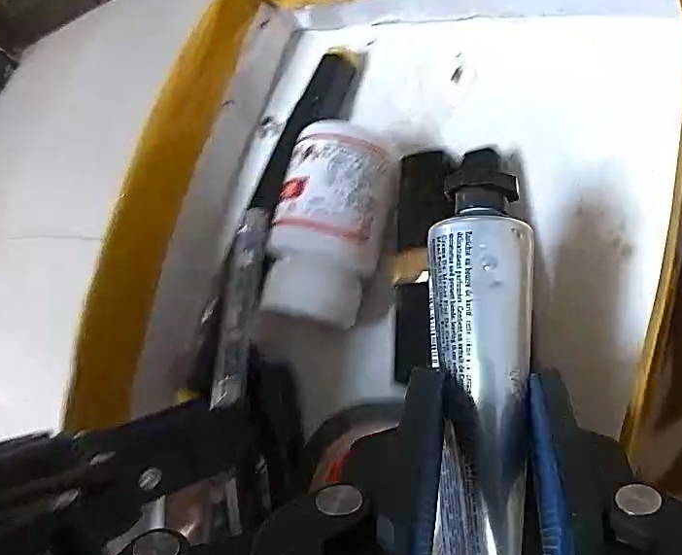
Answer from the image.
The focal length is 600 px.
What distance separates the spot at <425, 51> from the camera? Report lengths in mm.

214 millimeters.

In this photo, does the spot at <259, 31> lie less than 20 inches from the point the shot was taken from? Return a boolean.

True

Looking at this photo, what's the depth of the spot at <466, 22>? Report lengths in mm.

207 millimeters.

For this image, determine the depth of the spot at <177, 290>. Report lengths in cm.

24.2 centimeters.

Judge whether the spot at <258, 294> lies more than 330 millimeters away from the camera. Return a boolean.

False

